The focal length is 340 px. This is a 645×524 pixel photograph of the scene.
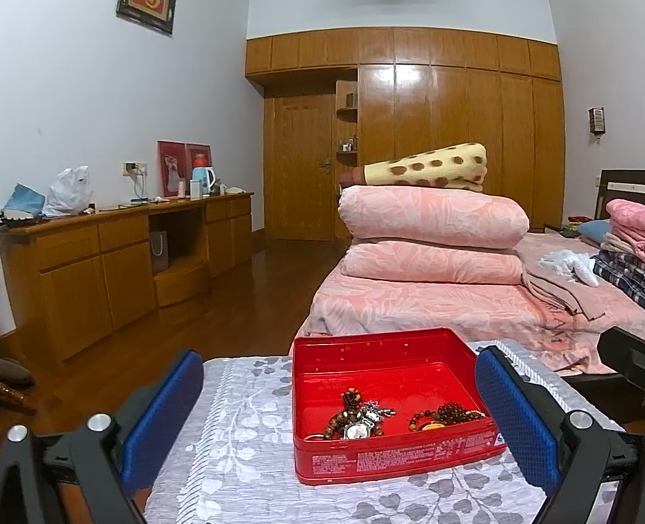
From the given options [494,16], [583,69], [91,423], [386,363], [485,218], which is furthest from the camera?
[494,16]

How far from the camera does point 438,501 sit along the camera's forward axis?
0.262 meters

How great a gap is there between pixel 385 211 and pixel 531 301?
1.836ft

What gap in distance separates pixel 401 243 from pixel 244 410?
814 mm

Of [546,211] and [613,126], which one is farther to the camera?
[546,211]

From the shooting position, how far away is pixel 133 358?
134.8 centimetres

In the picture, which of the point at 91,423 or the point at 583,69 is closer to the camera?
the point at 91,423

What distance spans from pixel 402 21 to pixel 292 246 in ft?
9.300

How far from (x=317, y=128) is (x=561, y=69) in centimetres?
300.5

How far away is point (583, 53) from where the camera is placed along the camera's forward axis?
6.768 ft

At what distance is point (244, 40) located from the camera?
326.5cm

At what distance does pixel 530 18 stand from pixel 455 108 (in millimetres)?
1615

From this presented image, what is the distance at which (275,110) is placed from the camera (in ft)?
12.936

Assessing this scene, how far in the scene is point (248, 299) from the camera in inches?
85.11

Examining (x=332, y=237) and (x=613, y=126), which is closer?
(x=613, y=126)

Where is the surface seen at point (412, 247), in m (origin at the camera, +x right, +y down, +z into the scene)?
(0.293, -0.046, 1.083)

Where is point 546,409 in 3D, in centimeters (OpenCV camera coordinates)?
(5.8, 3.9, 6.8)

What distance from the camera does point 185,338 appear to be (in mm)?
1584

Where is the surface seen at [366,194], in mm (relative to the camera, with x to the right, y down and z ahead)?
(144, -221, 1096)

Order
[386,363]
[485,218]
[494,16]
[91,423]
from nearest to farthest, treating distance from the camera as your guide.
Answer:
[91,423]
[386,363]
[485,218]
[494,16]

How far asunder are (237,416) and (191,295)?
184.9 centimetres

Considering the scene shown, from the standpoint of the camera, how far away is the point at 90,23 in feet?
4.407

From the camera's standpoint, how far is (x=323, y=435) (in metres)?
0.367
